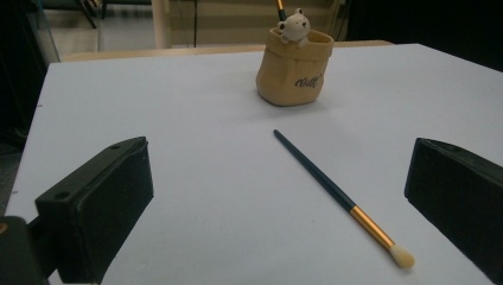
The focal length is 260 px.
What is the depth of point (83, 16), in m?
3.125
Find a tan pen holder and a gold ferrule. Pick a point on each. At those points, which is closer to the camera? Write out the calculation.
Tan pen holder: pixel (294, 64), depth ≈ 28.2 cm
Gold ferrule: pixel (357, 211), depth ≈ 18.5 cm
Compare the depths: 18.5 < 28.2
Closer: gold ferrule
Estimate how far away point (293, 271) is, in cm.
15.2
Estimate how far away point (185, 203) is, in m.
0.183
